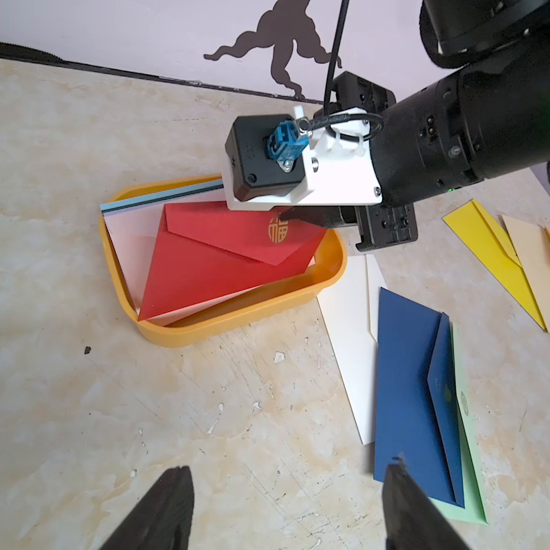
**left or right to line up w/ the navy envelope seen at (x=407, y=429)? Reply in plain English.**
Right, that's it.

**which closer to fingertip, the red envelope seen at (x=200, y=270) or the pale green envelope seen at (x=471, y=513)
Reply in plain English.**
The nearer one: the red envelope.

**gripper pushed 50 cm where it points... still short of the navy envelope seen at (x=407, y=429)?**
no

